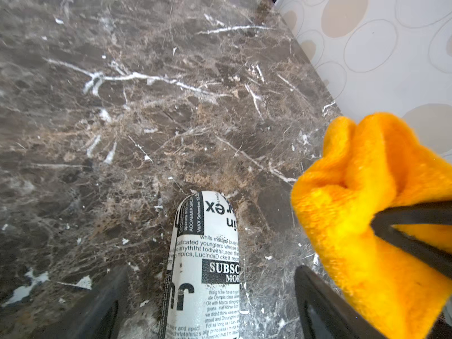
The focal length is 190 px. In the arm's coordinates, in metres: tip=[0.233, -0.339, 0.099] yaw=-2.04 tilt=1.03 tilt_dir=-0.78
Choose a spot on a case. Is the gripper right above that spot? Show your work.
Case: at (205, 263)
Where the gripper would land: (173, 276)
Error right in the image ~ 0.022 m
Error up in the image ~ 0.008 m
Image right, in the arm's axes = (cos(yaw), sin(yaw)) = (cos(-2.04), sin(-2.04)) = (-0.452, -0.892)
Image up, in the arm's axes = (-sin(yaw), cos(yaw)) = (0.892, -0.452)
Move = error right * image right + error up * image up = 0.022 * (-0.452, -0.892) + 0.008 * (0.892, -0.452) = (-0.003, -0.023) m
Target = tip + move = (0.233, -0.339) + (-0.003, -0.023) = (0.230, -0.362) m
Distance to move = sqrt((-0.003)**2 + (-0.023)**2) = 0.023 m
Lined up (within 0.02 m)? 0.023 >= 0.02, so no
